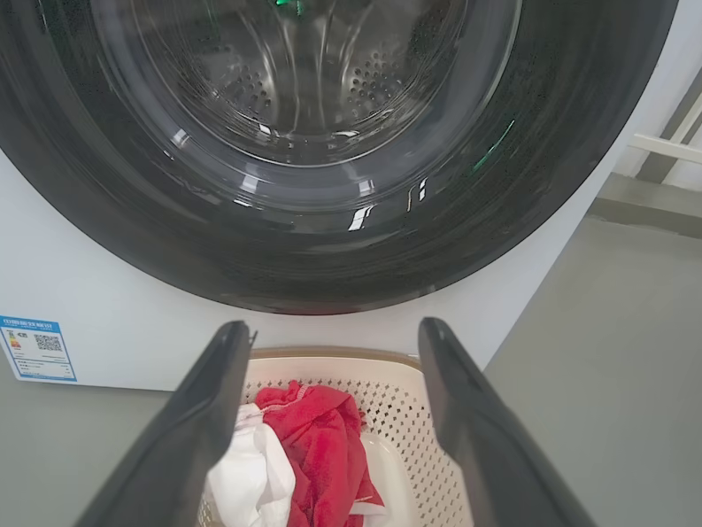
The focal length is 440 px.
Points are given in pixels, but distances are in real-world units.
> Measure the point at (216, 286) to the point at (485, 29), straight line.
30.2 cm.
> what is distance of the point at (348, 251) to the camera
37.9 cm.
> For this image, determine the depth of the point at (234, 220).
36.4 cm.
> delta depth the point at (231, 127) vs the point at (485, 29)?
5.8 cm.
